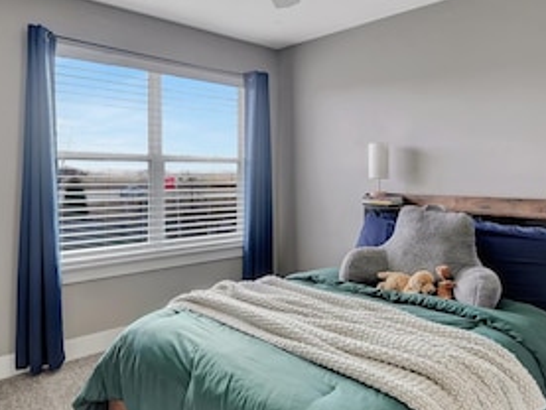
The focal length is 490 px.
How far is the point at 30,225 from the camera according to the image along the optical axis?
122 inches

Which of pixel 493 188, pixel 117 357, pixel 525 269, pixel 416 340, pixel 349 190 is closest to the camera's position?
pixel 416 340

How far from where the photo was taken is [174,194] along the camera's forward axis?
4.01 m

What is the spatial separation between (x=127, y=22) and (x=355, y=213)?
2329 millimetres

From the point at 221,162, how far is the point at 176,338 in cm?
252

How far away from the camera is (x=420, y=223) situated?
2.91 m

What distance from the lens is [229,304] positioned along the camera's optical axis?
7.29 feet

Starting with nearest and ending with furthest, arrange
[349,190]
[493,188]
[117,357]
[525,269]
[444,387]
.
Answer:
[444,387], [117,357], [525,269], [493,188], [349,190]

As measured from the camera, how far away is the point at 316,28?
3999 millimetres

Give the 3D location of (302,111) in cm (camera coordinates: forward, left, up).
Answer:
(450, -28, 88)

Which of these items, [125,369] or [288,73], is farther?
[288,73]

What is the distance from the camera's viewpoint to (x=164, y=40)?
3758 millimetres

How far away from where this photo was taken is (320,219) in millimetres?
4365

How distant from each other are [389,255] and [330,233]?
1.38 m

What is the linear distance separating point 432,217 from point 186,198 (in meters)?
2.07

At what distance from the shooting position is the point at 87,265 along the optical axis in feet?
11.3

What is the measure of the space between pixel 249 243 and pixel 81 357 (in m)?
1.62

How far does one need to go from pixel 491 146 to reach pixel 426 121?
52cm

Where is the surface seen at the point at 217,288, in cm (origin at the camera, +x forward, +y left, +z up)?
(254, 29, -43)

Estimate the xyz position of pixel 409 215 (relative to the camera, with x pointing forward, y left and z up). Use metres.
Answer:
(3.02, -0.84, -0.06)

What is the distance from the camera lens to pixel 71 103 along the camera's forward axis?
3377 mm

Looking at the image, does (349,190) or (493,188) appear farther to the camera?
(349,190)

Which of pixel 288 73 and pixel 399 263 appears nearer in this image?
pixel 399 263
